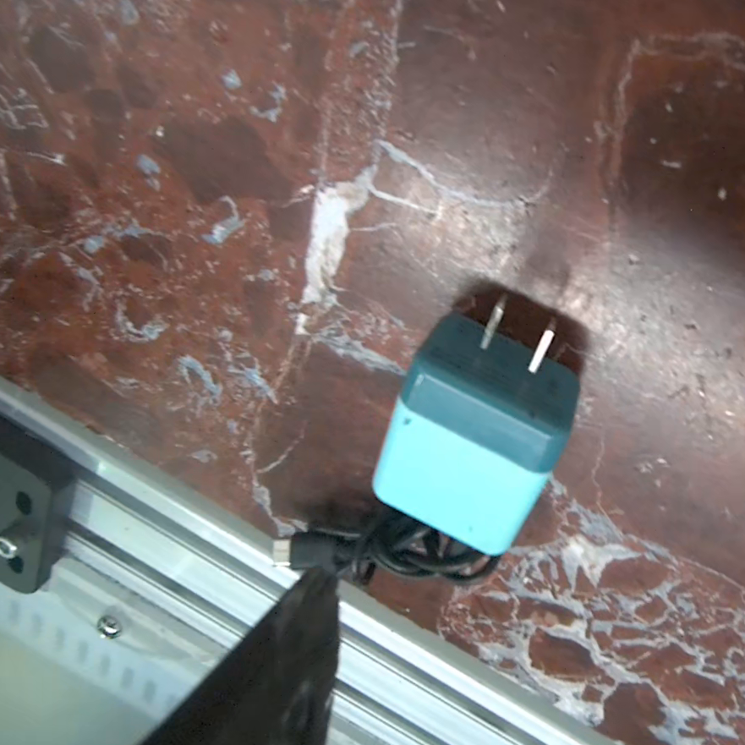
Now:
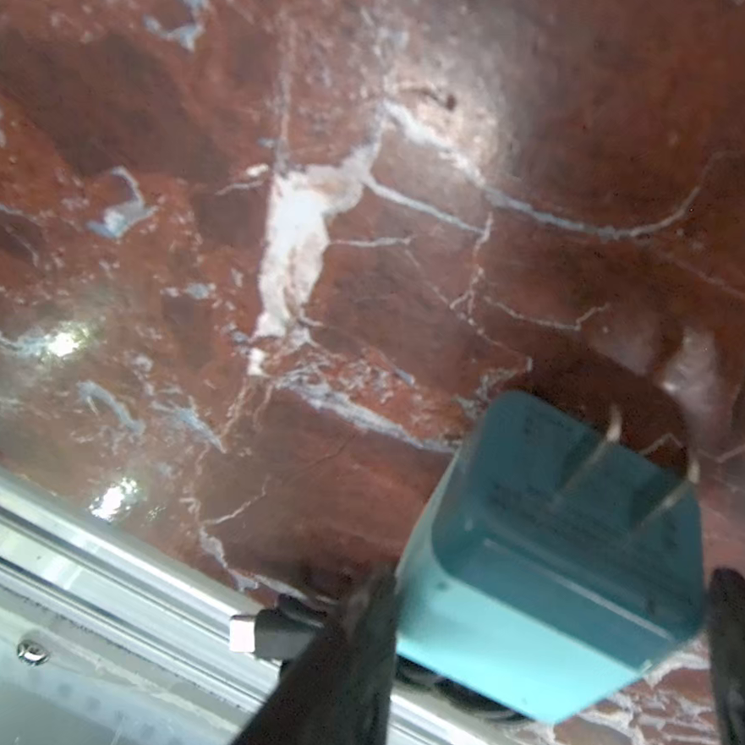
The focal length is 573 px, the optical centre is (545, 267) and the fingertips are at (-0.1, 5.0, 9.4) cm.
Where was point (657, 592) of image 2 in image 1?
[536, 408]
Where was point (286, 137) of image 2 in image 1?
[324, 167]
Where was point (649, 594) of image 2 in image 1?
[531, 409]
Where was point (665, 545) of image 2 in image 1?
[548, 391]
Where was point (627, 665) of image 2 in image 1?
[526, 467]
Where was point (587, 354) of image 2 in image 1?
[505, 288]
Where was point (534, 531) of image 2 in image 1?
[459, 373]
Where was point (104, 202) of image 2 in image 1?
[214, 220]
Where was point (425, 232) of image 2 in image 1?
[404, 217]
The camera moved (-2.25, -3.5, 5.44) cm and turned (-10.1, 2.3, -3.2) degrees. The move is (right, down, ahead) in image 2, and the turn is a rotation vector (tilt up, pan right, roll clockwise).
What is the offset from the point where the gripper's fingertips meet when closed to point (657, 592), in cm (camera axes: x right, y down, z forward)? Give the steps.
In image 1: (536, 408)
Lens distortion: small
Without the rotation = (536, 408) rotated by (10.1, -2.3, 3.2) degrees = (509, 303)
Shift in y = 303 - 592 = -289 px
Pixels from centre = 303 - 267 = 36 px
Depth = (focal length × move down - pixels from centre × move ahead) / shift = (573 × (-3.5) - 36 × 5.44) / (-289) = (-2005.5 - 195.84) / (-289) = -2201.34 / (-289) = 7.6 cm
Right of the camera ≈ 1.5 cm
Down from the camera ≈ 4.1 cm
From the fingertips = (right, down, depth) - fingertips = (1.5, 4.1, 7.6) - (-0.1, 5.0, 9.4) = (1.6, -0.9, -1.8) cm
Between the fingers? maybe
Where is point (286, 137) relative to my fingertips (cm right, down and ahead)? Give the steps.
In image 1: (324, 167)
Lens distortion: small
Without the rotation = (324, 167) rotated by (10.1, -2.3, 3.2) degrees = (294, 42)
Shift in y = 42 - 137 = -95 px
Pixels from centre = 42 - 267 = -225 px
Depth = (focal length × move down - pixels from centre × move ahead) / shift = (573 × (-3.5) - (-225) × 5.44) / (-95) = (-2005.5 - (-1224)) / (-95) = -781.5 / (-95) = 8.2 cm
Right of the camera = (x - centre x) × depth / focal length = (286 - 545) × 8.2 / 573 = -3.7 cm
Down from the camera = (y - centre y) × depth / focal length = (137 - 267) × 8.2 / 573 = -1.9 cm
From the fingertips = (right, down, depth) - fingertips = (-3.7, -1.9, 8.2) - (-0.1, 5.0, 9.4) = (-3.6, -6.9, -1.2) cm
Between the fingers? no
